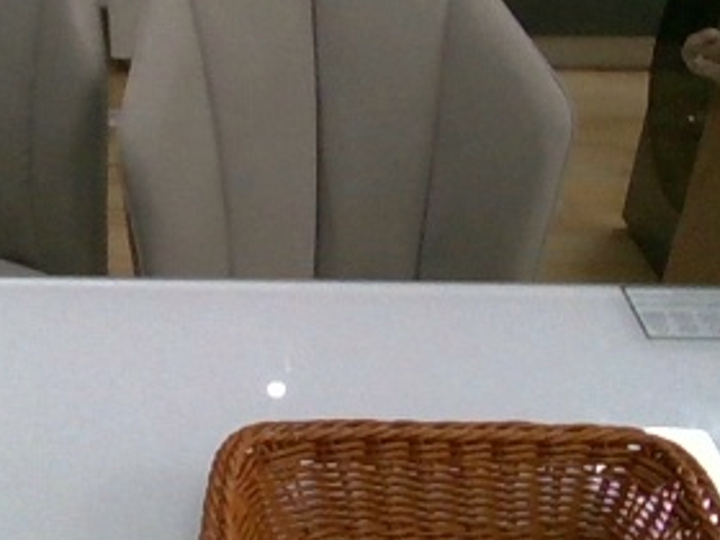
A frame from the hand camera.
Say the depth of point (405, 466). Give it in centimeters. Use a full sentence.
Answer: From the lens, point (405, 466) is about 54.1 cm away.
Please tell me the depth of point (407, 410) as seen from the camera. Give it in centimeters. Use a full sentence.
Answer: Measured from the camera, point (407, 410) is 67.8 cm away.
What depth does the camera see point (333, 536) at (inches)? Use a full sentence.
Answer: Point (333, 536) lies at roughly 21.5 in from the camera.
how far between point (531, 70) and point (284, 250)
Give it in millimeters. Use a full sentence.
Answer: The vector from point (531, 70) to point (284, 250) has a length of 312 mm.
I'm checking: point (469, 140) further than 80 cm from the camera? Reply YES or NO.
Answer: YES
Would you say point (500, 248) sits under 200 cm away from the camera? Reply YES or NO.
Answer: YES
